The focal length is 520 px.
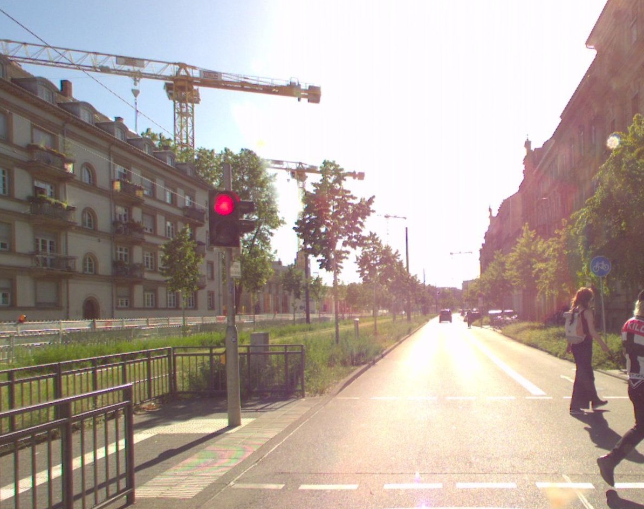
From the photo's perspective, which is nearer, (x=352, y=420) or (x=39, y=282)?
(x=352, y=420)

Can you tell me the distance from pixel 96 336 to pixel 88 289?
19233 mm

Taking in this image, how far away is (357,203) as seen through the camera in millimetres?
16755

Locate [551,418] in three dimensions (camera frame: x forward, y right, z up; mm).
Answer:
(6804, 3287, -2304)

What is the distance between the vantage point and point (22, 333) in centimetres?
2285

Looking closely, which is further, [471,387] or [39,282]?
[39,282]

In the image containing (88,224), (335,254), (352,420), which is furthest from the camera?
(88,224)

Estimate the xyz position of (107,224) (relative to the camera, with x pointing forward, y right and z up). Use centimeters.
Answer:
(4386, -1524, 193)

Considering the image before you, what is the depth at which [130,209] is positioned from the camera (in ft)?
154

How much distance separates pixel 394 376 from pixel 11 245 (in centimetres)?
3004

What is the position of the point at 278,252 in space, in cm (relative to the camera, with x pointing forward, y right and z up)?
(7282, -500, 2)

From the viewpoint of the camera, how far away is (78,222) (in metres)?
40.9

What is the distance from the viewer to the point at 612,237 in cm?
1477

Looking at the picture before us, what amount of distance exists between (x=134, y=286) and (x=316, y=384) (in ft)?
127

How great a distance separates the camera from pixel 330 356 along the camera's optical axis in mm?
15017

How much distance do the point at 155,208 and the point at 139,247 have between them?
433 centimetres

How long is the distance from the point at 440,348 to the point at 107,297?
1181 inches

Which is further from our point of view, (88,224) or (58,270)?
(88,224)

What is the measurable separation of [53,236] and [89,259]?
367cm

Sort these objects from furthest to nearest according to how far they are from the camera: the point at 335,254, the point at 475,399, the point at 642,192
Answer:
the point at 335,254 > the point at 642,192 > the point at 475,399

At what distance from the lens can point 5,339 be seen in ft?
63.0

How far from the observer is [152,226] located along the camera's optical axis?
5014 cm

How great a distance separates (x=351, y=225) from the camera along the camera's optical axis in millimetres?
16860
